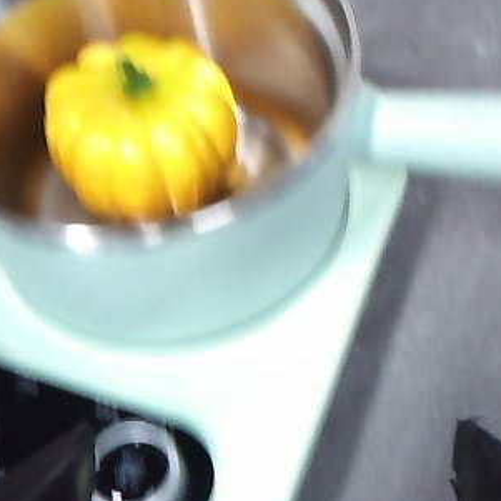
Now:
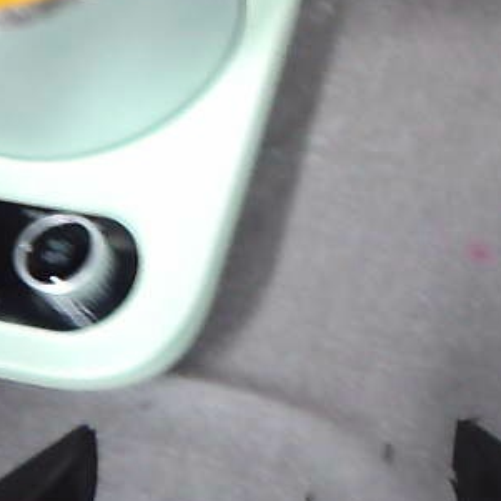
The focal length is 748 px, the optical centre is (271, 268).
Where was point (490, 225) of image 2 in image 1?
out of view
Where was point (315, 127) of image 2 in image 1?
[400, 326]
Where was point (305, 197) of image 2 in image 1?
[384, 405]
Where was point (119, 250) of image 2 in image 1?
[193, 472]
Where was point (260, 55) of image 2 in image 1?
[362, 262]
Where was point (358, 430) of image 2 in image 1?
out of view
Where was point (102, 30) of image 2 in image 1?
[218, 252]
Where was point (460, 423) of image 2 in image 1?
on the gripper
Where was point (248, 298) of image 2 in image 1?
out of view
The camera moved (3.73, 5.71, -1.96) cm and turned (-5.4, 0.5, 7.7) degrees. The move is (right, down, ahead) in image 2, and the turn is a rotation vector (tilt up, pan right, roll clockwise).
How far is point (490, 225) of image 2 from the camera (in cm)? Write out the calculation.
Match in image 1: out of view, so can't triangulate
Depth by eye ≈ 34.5 cm
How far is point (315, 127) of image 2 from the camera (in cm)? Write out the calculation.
Match in image 1: (400, 326)
Lens distortion: small
With the camera's turn undone = (400, 326) rotated by (5.4, -0.5, -7.7) degrees = (395, 238)
Disparity in y = 238 - 127 = 111 px
Pixels from centre = 238 - 268 = -30 px
Depth = (focal length * move down - pixels from centre * move ahead) / disparity = (748 * 5.71 - (-30) * (-1.96)) / 111 = (4271.08 - 58.8) / 111 = 4212.28 / 111 = 37.9 cm
